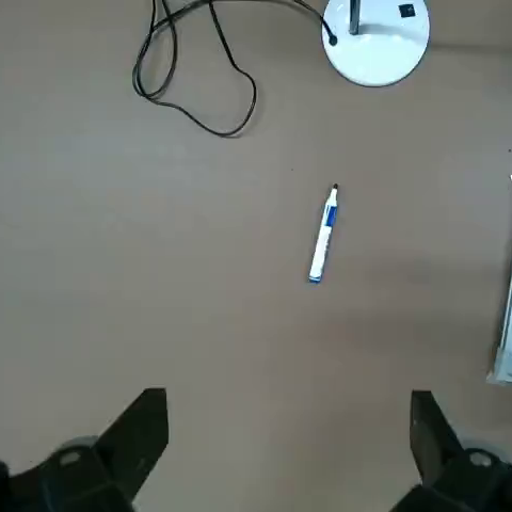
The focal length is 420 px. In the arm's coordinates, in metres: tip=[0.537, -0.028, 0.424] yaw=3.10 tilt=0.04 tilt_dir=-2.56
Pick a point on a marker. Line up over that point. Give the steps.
Marker: pixel (331, 203)
Spot straight below the gripper: (302, 267)
Gap right in the picture ≈ 0.038 m
Gap up in the picture ≈ 0.087 m
Picture right, in the arm's axes = (cos(yaw), sin(yaw)) = (cos(3.10), sin(3.10)) = (-0.999, 0.042)
Picture up, in the arm's axes = (-sin(yaw), cos(yaw)) = (-0.042, -0.999)
Move = gap right × picture right + gap up × picture up = 0.038 × (-0.999, 0.042) + 0.087 × (-0.042, -0.999) = (-0.042, -0.085) m
Goal = tip + move = (0.537, -0.028) + (-0.042, -0.085) = (0.495, -0.113) m
Distance to move = √((-0.042)² + (-0.085)²) = 0.095 m
Lined up before the move (within 0.02 m)? 0.095 ≥ 0.02, so no
